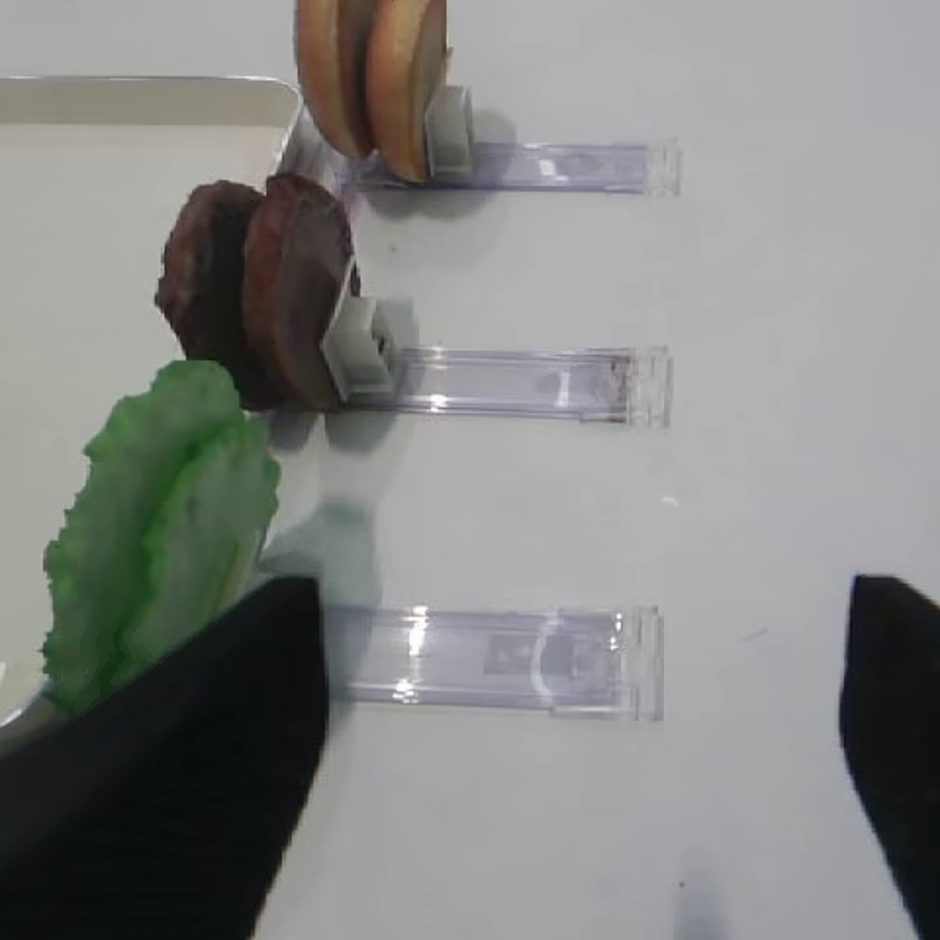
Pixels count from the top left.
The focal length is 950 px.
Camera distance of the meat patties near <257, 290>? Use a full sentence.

The camera is separated from the meat patties near <257, 290> by 0.254m.

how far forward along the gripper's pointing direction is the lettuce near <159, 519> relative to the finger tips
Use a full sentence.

The lettuce near <159, 519> lies ahead of the gripper tips, along the gripper axis, by 0.073m.

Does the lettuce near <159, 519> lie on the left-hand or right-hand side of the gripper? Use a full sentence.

Relative to my fingers, the lettuce near <159, 519> is on my left.

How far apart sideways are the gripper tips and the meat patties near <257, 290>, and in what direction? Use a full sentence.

Seen from the wrist camera, the meat patties near <257, 290> are offset from the fingertips by 0.085m left.

